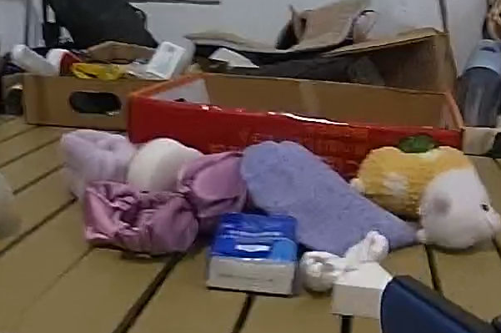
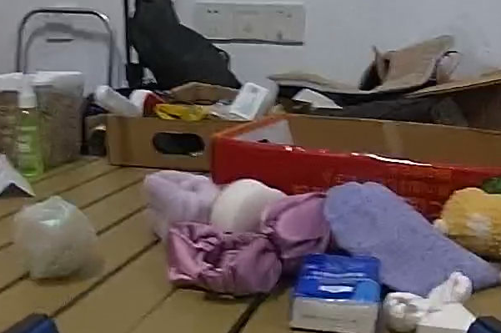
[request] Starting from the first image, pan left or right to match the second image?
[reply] left
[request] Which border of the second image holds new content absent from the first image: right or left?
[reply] left
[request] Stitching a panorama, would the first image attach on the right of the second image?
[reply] yes
